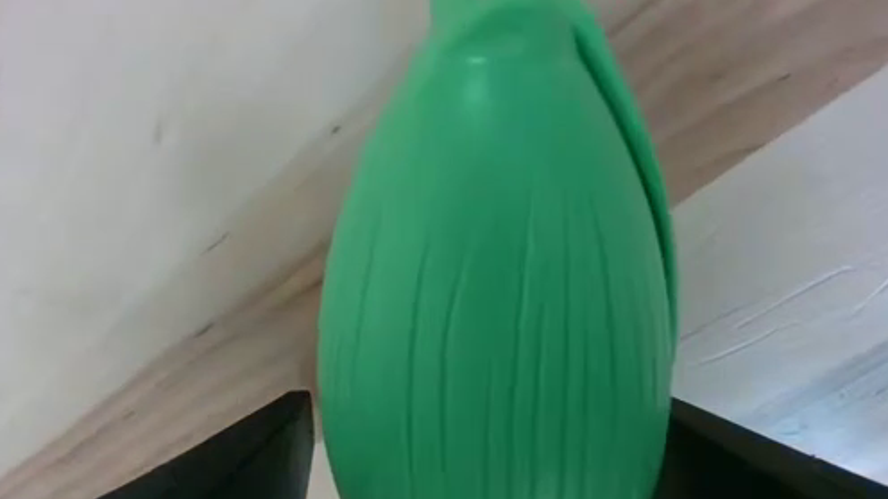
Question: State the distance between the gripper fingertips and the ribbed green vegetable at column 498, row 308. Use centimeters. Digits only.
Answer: 4.4

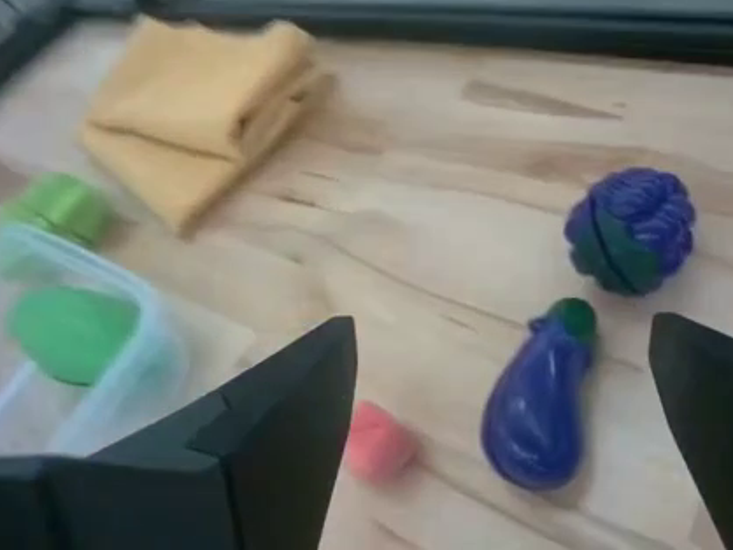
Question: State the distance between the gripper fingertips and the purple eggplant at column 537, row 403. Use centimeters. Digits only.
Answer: 9.6

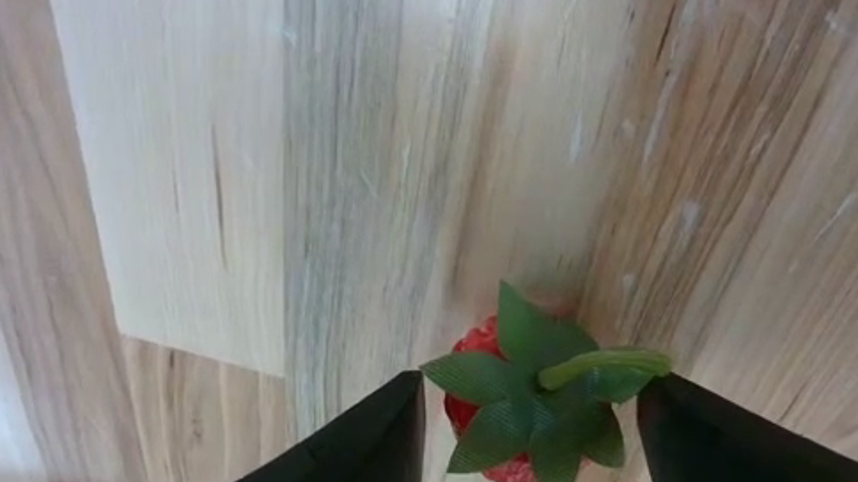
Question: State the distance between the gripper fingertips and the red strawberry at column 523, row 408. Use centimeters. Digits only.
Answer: 1.1

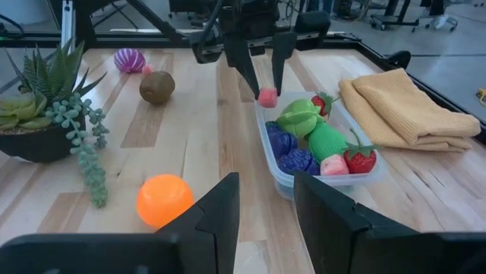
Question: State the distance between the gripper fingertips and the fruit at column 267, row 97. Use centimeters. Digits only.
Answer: 21.9

